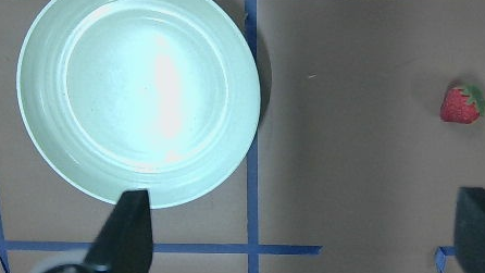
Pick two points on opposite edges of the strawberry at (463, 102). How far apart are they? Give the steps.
Physical size ≈ 3.0 cm
Opposite edges: (463, 85), (463, 123)
Size in pixels = 123 - 85 = 38 px
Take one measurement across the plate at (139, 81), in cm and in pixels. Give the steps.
Physical size ≈ 19.6 cm
Opposite edges: (16, 74), (259, 102)
Size in pixels = √((259 - 16)² + (102 - 74)²) = 245 px
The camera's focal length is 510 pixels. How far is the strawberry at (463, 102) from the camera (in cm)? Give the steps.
Depth = focal length × physical size / size in pixels = 510 × 3.0 / 38 = 40.3 cm
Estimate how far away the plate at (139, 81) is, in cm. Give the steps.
Depth = focal length × physical size / size in pixels = 510 × 19.6 / 245 = 40.8 cm
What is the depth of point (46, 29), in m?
0.403
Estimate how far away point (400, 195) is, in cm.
44.6
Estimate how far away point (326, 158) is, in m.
0.440
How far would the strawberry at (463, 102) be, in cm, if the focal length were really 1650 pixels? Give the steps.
Depth = focal length × physical size / size in pixels = 1650 × 3.0 / 38 = 130.3 cm
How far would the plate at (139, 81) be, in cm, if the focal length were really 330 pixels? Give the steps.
Depth = focal length × physical size / size in pixels = 330 × 19.6 / 245 = 26.4 cm
